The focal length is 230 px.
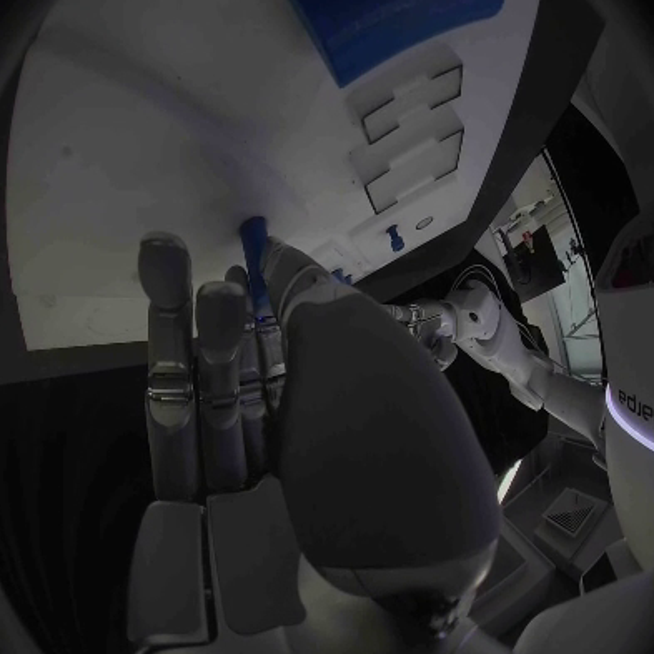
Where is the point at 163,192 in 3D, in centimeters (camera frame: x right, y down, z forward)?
(-6.7, -4.6, 7.3)

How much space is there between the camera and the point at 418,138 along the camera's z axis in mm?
101

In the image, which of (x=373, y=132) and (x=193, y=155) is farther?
(x=373, y=132)

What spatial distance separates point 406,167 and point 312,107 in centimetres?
6.9

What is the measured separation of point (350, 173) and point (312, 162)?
1.32 inches

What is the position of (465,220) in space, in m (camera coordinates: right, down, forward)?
(0.216, -0.134, 0.300)

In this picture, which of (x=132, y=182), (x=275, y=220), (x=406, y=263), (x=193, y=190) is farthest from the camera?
(x=406, y=263)

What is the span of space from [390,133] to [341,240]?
0.377 ft

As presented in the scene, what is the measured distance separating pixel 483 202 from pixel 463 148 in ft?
0.567

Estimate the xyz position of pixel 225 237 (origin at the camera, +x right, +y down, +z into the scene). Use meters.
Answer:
(-0.059, -0.043, 0.120)

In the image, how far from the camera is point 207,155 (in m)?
0.072

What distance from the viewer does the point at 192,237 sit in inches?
4.13

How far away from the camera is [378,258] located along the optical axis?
0.304 meters

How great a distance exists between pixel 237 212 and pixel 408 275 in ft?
1.532

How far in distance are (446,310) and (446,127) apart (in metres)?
0.316

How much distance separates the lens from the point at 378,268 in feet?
1.196

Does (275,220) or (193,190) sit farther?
(275,220)

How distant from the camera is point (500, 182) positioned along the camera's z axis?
0.703 ft

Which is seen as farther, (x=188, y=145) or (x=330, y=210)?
(x=330, y=210)

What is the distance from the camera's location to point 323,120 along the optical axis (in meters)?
0.086

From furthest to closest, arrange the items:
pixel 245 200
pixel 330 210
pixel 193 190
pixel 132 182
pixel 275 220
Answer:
pixel 330 210
pixel 275 220
pixel 245 200
pixel 193 190
pixel 132 182

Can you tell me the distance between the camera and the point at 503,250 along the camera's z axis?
1.411 meters

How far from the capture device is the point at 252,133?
0.077 metres
